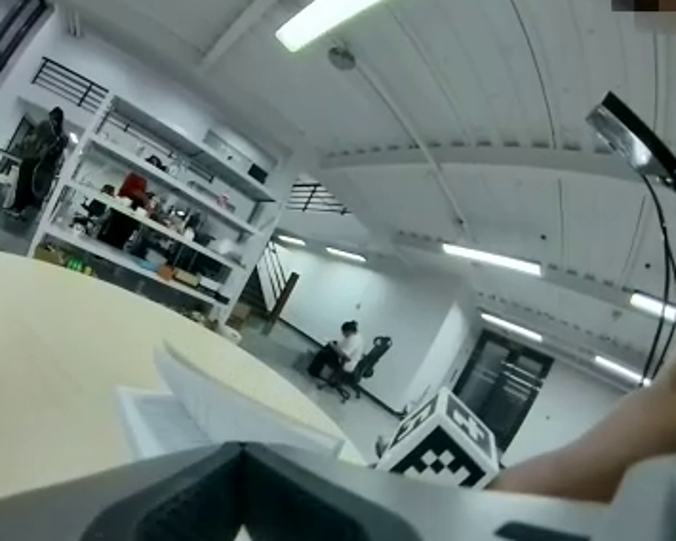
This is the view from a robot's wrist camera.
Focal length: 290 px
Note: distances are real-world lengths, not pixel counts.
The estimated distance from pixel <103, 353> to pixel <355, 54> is 8.7 feet.
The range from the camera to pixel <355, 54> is 7.0 feet.
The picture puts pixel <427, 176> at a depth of 11.1 feet.
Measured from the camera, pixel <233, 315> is 12.3 feet away.
